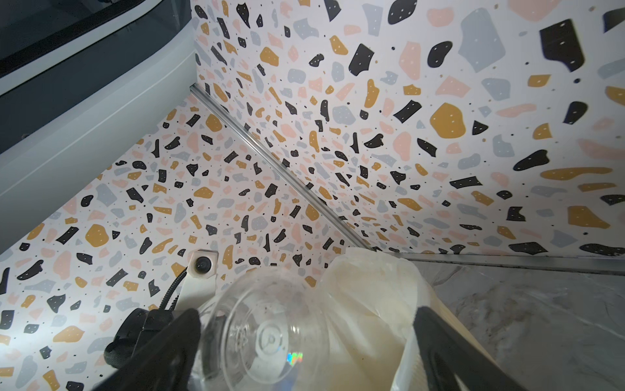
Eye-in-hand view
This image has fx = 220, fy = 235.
Does the bagged bin near (374,289) lie left or right of the jaws?
Answer:
For the bagged bin near (374,289), it's right.
Let me know the depth of the bagged bin near (374,289).
Answer:
0.387 metres from the camera.
